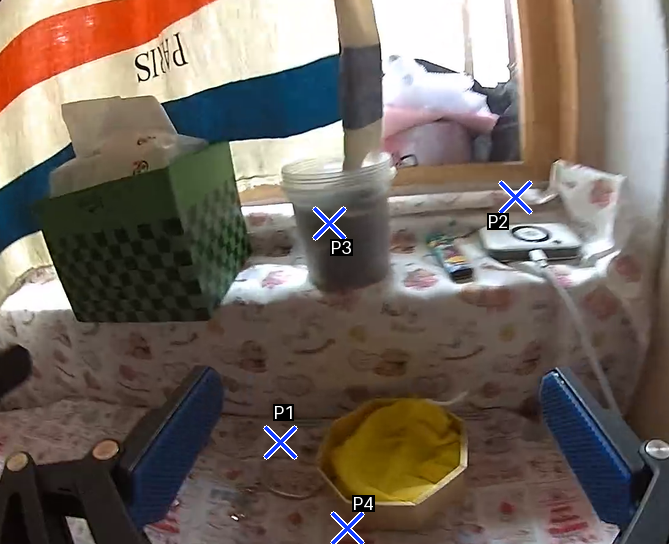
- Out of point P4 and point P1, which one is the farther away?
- Point P1
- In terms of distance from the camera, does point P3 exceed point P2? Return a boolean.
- False
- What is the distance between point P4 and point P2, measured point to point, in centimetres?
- Roughly 36.2 centimeters
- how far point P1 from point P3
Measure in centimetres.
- Roughly 21.9 centimeters
